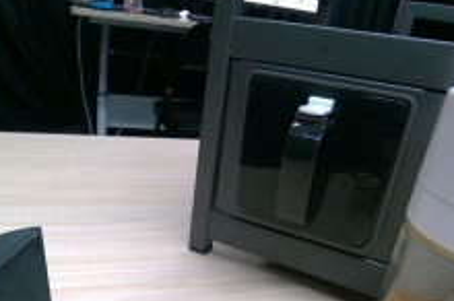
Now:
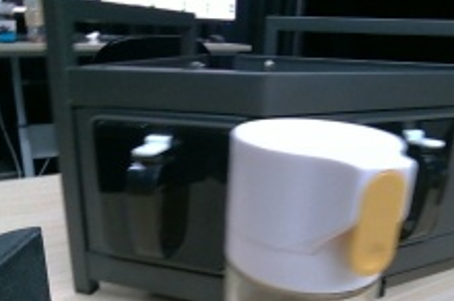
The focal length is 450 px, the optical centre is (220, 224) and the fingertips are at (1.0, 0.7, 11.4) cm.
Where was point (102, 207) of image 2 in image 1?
[239, 164]
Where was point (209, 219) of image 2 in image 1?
[348, 194]
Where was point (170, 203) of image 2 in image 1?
[317, 171]
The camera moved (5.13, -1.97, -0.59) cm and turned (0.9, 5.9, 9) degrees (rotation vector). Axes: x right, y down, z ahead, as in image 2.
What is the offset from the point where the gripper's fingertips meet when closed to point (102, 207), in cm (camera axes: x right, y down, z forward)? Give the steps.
Same point in image 1: (239, 164)
Lens distortion: small
Corrected for the turn = (239, 164) rotated by (-0.9, -5.9, -9) degrees = (184, 172)
Parallax in x = 184 - 102 = 82 px
Pixels from centre = 184 - 220 = -36 px
Depth = (focal length · move right - pixels from centre · move ahead) / parallax = (450 · 5.13 - (-36) · (-0.59)) / 82 = (2308.5 - 21.24) / 82 = 2287.26 / 82 = 27.9 cm
Right of the camera = (x - centre x) · depth / focal length = (102 - 220) · 27.9 / 450 = -7.3 cm
Down from the camera = (y - centre y) · depth / focal length = (207 - 224) · 27.9 / 450 = -1.1 cm
Offset = (right, down, depth) - fingertips = (-7.3, -1.1, 27.9) - (1.0, 0.7, 11.4) = (-8.3, -1.8, 16.5) cm
Is that point where the fingertips would close? no
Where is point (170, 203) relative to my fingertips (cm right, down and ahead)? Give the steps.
Same point in image 1: (317, 171)
Lens distortion: small
Corrected for the turn = (317, 171) rotated by (-0.9, -5.9, -9) degrees = (261, 168)
Parallax in x = 261 - 170 = 91 px
Pixels from centre = 261 - 220 = 41 px
Depth = (focal length · move right - pixels from centre · move ahead) / parallax = (450 · 5.13 - 41 · (-0.59)) / 91 = (2308.5 - (-24.19)) / 91 = 2332.69 / 91 = 25.6 cm
Right of the camera = (x - centre x) · depth / focal length = (170 - 220) · 25.6 / 450 = -2.8 cm
Down from the camera = (y - centre y) · depth / focal length = (203 - 224) · 25.6 / 450 = -1.2 cm
Offset = (right, down, depth) - fingertips = (-2.8, -1.2, 25.6) - (1.0, 0.7, 11.4) = (-3.8, -1.9, 14.2) cm
Is that point where the fingertips would close? no
